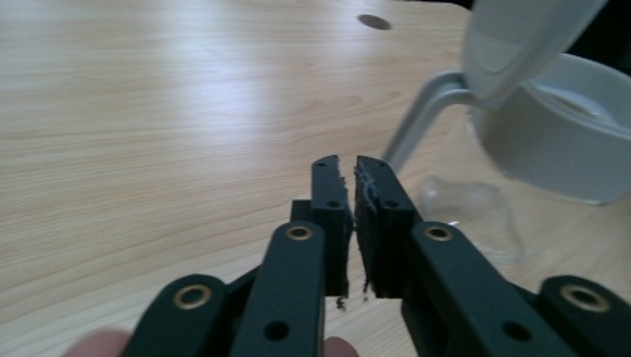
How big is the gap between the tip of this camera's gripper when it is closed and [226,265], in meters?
0.09

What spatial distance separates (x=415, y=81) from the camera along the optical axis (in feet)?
1.14

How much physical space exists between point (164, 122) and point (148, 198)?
6.8cm

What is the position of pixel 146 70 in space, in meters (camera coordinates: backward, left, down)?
(-0.262, 0.138, -0.088)

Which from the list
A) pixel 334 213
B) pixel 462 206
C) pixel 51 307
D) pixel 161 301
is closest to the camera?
pixel 161 301

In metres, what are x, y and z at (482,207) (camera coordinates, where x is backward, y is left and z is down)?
(-0.231, -0.120, 0.021)

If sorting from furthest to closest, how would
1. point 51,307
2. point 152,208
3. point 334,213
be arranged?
point 152,208 > point 51,307 > point 334,213

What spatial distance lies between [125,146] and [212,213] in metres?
0.08

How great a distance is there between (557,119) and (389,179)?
0.300ft

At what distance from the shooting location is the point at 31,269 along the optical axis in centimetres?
14.4

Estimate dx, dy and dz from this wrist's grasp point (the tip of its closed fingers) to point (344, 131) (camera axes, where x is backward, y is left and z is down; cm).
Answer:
(-14.8, -1.3, -4.0)

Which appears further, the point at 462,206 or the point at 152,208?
the point at 462,206

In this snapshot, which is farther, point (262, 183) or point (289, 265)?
point (262, 183)

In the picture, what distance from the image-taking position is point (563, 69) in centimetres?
18.6

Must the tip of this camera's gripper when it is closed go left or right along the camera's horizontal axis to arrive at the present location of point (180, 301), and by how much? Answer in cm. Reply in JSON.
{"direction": "left", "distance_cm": 3.4}

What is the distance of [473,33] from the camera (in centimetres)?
15.3

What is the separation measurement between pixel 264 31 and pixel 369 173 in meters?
0.31

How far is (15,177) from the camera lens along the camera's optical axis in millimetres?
173

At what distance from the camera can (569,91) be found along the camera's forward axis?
0.19 meters

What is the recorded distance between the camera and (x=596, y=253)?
0.732 ft

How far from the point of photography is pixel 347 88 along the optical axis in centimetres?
30.7

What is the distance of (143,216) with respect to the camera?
17.3 cm

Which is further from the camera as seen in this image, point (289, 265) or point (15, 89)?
point (15, 89)

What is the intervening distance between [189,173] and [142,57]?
14.3 cm

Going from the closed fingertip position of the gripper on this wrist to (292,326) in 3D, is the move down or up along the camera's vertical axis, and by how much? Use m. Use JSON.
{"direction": "down", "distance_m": 0.021}

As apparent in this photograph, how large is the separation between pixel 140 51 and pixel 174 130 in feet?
0.36

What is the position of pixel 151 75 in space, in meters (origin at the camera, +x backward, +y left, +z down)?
(-0.259, 0.133, -0.084)
